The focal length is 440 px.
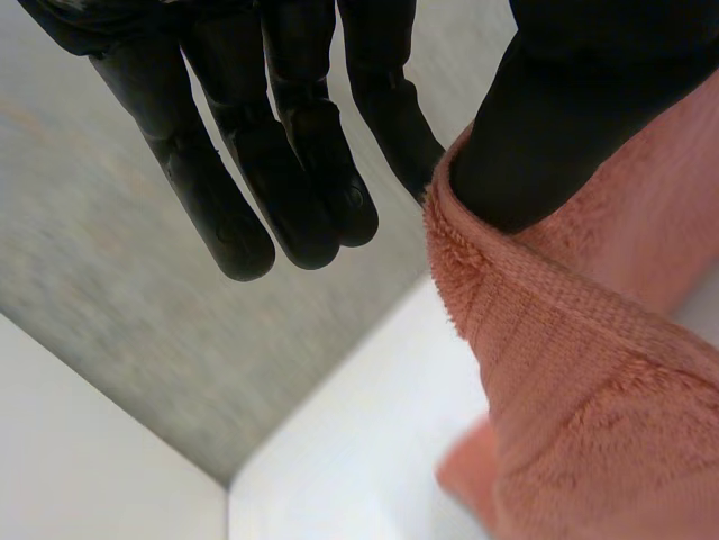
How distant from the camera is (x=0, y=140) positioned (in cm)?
60.9

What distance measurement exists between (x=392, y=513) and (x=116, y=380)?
49.1 cm

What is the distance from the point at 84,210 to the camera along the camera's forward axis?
0.646 meters

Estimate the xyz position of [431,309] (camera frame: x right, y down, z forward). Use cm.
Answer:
(11.4, 5.8, 70.3)

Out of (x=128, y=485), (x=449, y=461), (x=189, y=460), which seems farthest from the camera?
(x=189, y=460)

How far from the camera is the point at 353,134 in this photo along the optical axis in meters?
0.745

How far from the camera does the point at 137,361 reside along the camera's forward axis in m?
0.690

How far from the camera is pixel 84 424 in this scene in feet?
1.929

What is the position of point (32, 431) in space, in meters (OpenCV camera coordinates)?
(-0.383, 0.184, 0.510)

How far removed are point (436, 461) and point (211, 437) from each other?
0.445 metres

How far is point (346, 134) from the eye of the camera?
2.432ft

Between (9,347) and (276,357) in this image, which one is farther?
(276,357)

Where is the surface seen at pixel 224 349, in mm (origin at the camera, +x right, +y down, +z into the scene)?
(-224, 124, 724)

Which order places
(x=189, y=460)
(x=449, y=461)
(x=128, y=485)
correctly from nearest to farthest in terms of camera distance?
(x=449, y=461) → (x=128, y=485) → (x=189, y=460)

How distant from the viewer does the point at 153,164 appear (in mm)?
665

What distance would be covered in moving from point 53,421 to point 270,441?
32.0 cm

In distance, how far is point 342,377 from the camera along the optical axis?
2.428ft

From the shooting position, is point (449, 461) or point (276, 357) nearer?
point (449, 461)

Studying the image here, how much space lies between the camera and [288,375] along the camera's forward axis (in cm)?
75.9

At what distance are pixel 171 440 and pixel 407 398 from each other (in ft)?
1.355

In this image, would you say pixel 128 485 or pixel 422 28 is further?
pixel 422 28

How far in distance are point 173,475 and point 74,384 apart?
197 mm

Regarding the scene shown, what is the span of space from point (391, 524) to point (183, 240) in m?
0.502
